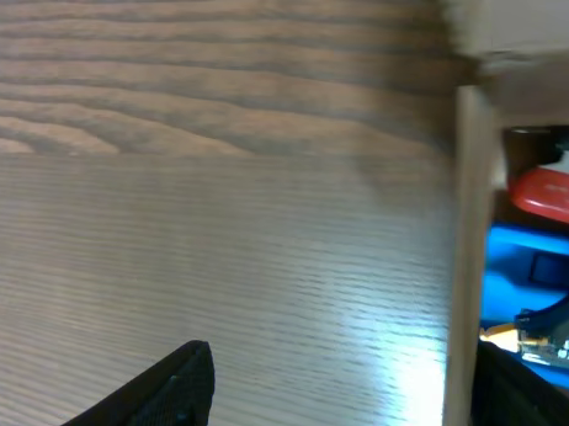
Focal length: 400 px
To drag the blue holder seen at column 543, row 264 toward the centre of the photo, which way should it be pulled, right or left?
Left
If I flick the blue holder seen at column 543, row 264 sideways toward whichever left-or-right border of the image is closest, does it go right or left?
Right
